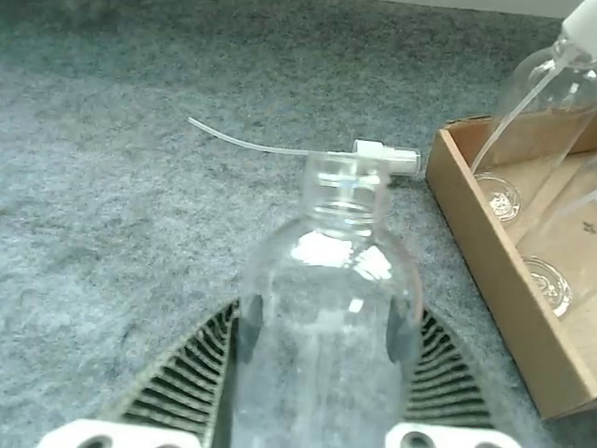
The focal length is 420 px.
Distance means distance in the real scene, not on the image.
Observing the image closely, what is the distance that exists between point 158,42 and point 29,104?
0.111 metres

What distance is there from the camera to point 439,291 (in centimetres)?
22.9

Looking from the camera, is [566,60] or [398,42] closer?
[566,60]

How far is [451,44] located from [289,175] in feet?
0.661

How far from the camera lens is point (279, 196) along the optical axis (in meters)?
0.264

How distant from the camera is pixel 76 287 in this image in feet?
0.737

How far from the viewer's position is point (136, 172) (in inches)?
10.71

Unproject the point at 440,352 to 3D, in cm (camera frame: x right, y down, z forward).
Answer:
(3.9, 3.8, 12.6)

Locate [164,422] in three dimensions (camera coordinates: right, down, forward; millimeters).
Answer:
(-35, 47, 101)

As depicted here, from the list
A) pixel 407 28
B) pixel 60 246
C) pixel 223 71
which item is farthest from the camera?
pixel 407 28

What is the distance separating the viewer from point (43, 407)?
190mm

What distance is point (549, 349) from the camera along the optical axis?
0.179 m

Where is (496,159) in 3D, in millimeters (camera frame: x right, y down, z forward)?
(104, -36, 234)

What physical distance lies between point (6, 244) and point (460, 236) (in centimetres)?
25.6

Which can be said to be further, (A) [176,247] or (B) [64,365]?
(A) [176,247]

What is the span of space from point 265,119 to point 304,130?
0.099 ft

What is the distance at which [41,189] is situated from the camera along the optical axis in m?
0.262

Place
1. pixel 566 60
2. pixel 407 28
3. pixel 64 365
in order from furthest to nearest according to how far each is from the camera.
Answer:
pixel 407 28 > pixel 64 365 > pixel 566 60

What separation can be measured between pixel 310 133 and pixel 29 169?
18.5cm

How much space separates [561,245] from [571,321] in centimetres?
4.7

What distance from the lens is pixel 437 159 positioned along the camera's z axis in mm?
250

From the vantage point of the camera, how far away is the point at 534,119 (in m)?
0.201

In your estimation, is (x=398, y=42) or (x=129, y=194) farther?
(x=398, y=42)
